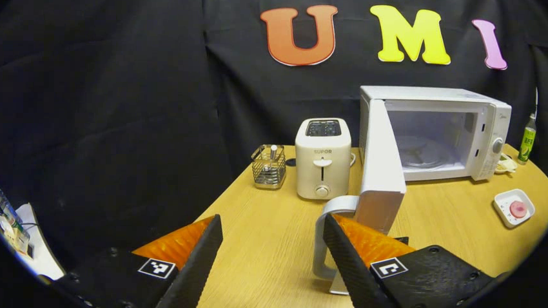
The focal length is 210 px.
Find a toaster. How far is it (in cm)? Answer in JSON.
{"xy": [322, 138], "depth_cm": 41.0}
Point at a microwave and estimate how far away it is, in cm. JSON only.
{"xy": [449, 120], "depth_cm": 44.0}
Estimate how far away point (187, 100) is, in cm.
70.3
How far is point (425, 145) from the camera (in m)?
0.481
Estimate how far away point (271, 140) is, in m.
0.834
